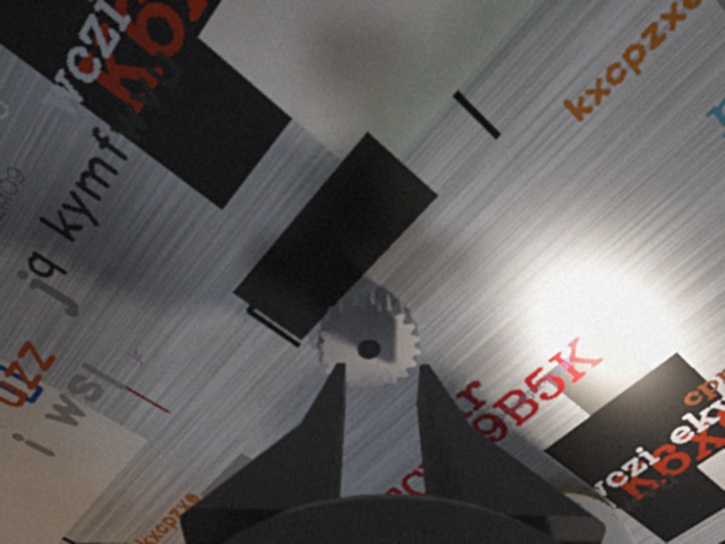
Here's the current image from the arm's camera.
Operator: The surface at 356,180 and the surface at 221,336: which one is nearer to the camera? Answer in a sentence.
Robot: The nearer one is the surface at 356,180.
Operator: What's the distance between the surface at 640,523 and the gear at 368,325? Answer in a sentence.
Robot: That's roughly 16.1 cm.
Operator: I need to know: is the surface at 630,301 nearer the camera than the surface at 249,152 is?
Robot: no
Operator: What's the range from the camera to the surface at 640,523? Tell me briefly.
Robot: Looks like 20.0 cm.
